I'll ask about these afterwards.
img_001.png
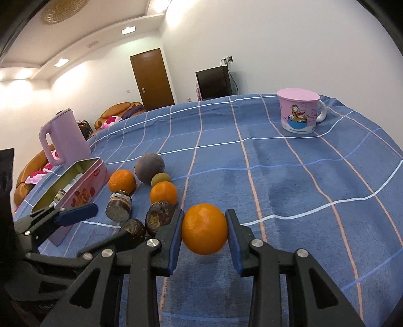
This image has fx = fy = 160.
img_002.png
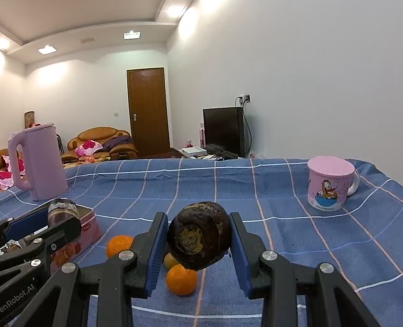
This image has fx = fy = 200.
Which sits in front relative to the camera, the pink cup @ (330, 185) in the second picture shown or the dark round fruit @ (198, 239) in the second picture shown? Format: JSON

{"estimate": "dark round fruit"}

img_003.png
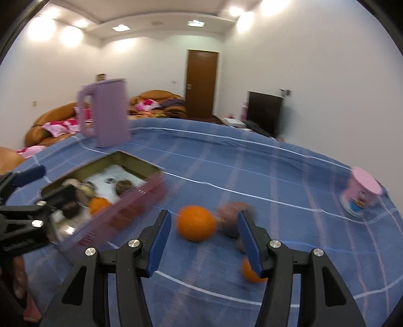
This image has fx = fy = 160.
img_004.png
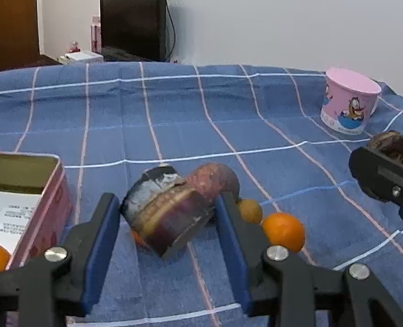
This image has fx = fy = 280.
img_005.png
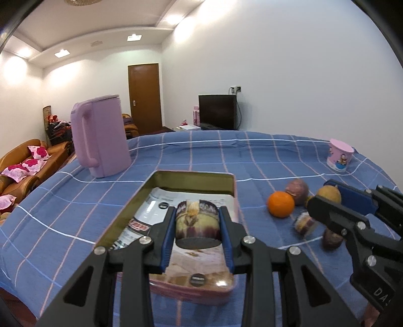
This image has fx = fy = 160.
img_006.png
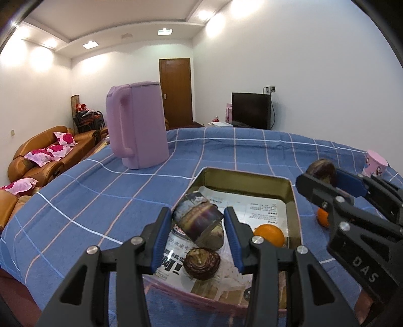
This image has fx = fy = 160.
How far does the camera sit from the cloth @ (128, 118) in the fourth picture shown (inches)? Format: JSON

{"estimate_in": 15.2}

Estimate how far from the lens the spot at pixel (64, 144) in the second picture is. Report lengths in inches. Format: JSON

{"estimate_in": 143.3}

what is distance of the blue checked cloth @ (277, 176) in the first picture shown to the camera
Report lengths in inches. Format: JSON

{"estimate_in": 7.3}

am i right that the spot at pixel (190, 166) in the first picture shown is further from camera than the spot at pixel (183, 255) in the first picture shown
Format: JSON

{"estimate": true}

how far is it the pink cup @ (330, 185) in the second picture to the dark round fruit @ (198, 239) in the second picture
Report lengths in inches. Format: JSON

{"estimate_in": 12.1}

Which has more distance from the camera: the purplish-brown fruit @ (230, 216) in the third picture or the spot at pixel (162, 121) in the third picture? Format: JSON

{"estimate": "spot at pixel (162, 121) in the third picture"}

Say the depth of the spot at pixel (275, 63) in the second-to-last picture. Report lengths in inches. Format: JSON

{"estimate_in": 40.2}

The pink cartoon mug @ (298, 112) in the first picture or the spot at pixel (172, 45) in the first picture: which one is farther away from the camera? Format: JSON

{"estimate": "spot at pixel (172, 45) in the first picture"}

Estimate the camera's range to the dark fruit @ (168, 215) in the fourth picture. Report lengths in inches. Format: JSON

{"estimate_in": 4.3}

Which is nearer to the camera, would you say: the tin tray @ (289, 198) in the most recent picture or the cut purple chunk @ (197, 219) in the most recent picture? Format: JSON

{"estimate": "cut purple chunk"}

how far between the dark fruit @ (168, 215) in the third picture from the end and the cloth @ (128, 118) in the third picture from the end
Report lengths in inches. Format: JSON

{"estimate_in": 11.9}

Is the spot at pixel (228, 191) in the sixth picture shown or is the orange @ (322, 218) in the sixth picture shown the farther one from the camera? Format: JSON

{"estimate": "spot at pixel (228, 191) in the sixth picture shown"}

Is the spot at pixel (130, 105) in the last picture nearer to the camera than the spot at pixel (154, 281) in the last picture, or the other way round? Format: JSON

{"estimate": "spot at pixel (154, 281) in the last picture"}

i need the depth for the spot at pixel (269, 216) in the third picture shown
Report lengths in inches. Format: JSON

{"estimate_in": 8.8}

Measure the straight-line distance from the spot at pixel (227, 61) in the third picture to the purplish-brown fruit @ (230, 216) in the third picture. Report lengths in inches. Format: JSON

{"estimate_in": 158.8}

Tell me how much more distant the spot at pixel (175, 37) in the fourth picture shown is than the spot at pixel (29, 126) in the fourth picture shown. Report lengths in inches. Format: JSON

{"estimate_in": 51.3}

